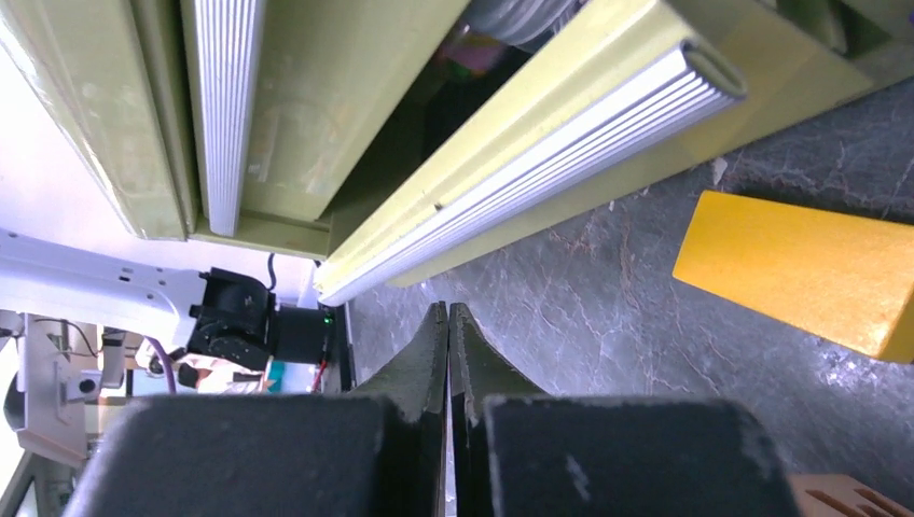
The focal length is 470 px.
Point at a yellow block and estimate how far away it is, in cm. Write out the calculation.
Pixel: (802, 269)
Edge pixels: (791, 325), (811, 208)
Size in the image = sqrt((811 - 791)**2 + (325 - 208)**2) = 119 px
True size ~ 2.5 cm
Depth = focal length * true size / size in the image = 470 * 2.5 / 119 = 9.9 cm
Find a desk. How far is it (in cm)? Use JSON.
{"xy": [604, 324], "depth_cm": 16.5}
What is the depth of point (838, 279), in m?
0.092
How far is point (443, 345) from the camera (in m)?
0.104
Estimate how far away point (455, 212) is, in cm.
13.4
